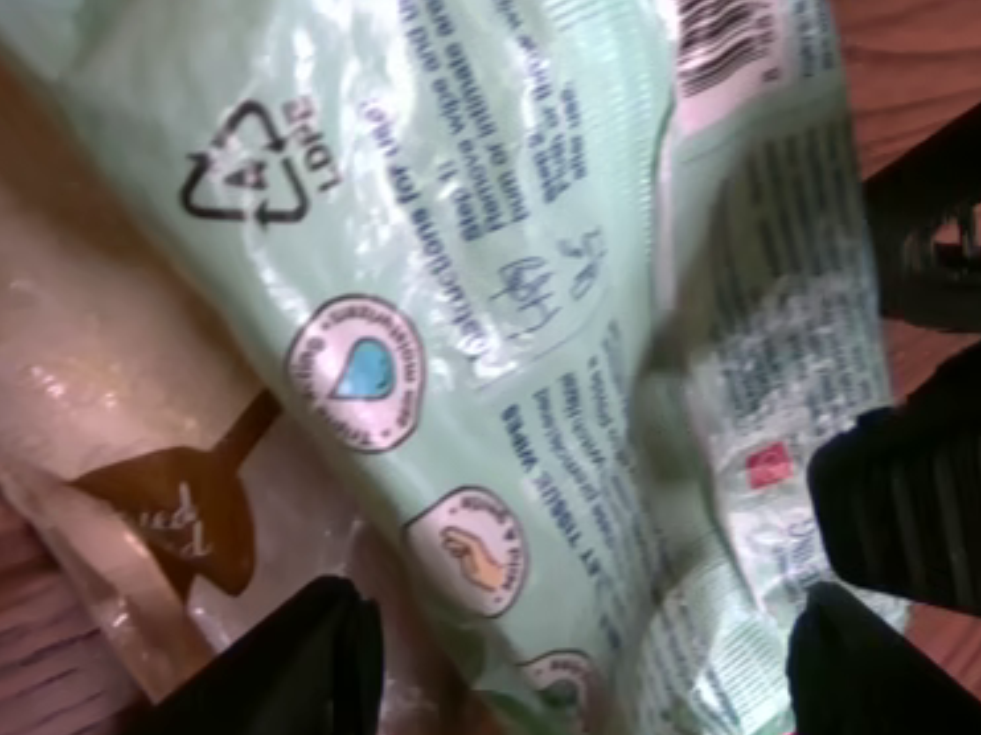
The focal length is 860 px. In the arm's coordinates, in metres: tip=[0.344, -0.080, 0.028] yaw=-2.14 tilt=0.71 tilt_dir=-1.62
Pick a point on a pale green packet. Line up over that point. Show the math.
Pale green packet: pixel (416, 64)
Where the gripper would land: (559, 625)
Gap right in the picture ~ -0.022 m
Gap up in the picture ~ 0.057 m
Picture right, in the arm's axes = (cos(yaw), sin(yaw)) = (cos(-2.14), sin(-2.14)) = (-0.539, -0.842)
Picture up, in the arm's axes = (-sin(yaw), cos(yaw)) = (0.842, -0.539)
Move = gap right * picture right + gap up * picture up = -0.022 * (-0.539, -0.842) + 0.057 * (0.842, -0.539) = (0.060, -0.012) m
Target = tip + move = (0.344, -0.080) + (0.060, -0.012) = (0.404, -0.092) m
Distance to move = sqrt(0.060**2 + (-0.012)**2) = 0.061 m
Lined up to begin with (within 0.02 m)? 0.061 >= 0.02, so no
